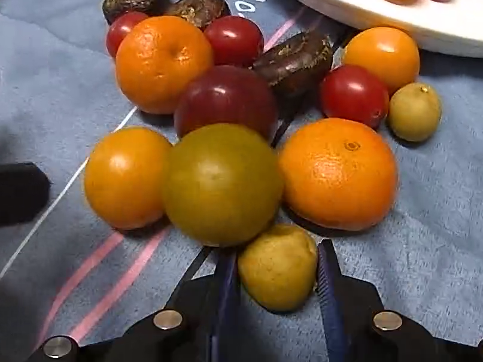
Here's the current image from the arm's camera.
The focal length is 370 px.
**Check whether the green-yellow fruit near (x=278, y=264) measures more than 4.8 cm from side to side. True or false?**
False.

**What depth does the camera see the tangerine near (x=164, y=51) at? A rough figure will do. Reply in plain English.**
It's roughly 15 cm from the lens.

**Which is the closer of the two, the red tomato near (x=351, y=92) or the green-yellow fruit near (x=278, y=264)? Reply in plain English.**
That would be the green-yellow fruit.

